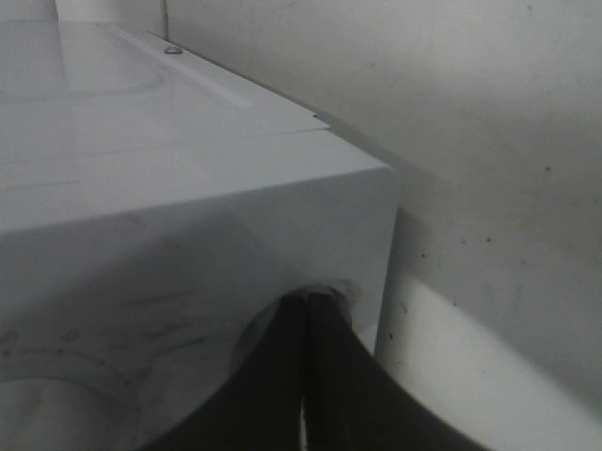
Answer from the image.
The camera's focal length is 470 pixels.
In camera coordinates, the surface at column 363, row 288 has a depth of 126mm.
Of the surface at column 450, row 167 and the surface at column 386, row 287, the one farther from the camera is the surface at column 386, row 287.
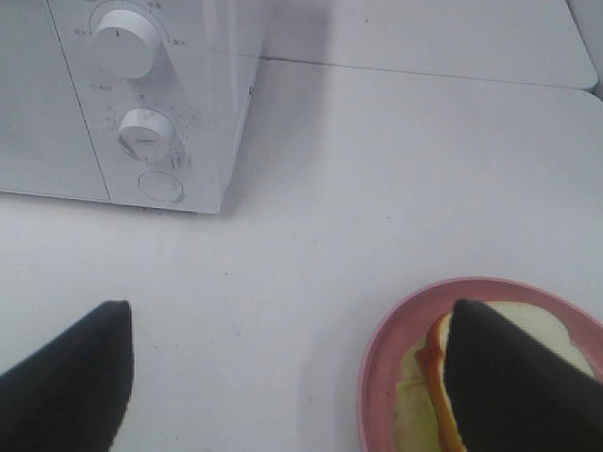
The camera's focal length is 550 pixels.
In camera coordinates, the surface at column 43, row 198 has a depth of 478mm.
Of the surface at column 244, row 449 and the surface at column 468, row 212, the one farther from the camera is the surface at column 468, row 212.
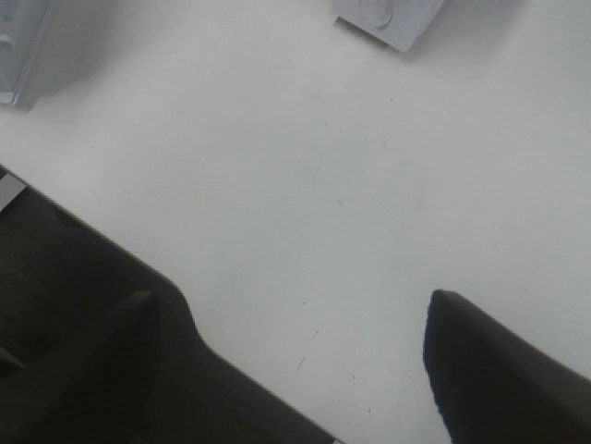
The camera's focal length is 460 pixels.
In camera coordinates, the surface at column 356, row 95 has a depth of 470mm.
